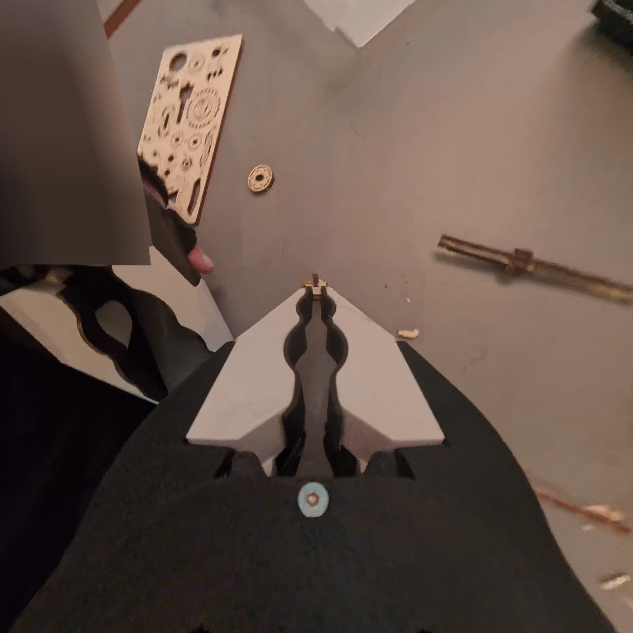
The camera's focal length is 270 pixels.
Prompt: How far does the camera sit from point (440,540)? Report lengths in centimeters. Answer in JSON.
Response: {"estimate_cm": 4.5}

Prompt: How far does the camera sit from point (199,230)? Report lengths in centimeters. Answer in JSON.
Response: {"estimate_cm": 21.9}

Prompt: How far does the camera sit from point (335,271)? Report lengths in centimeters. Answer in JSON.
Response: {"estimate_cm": 17.8}

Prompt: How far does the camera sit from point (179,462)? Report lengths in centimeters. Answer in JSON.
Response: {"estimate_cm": 5.9}

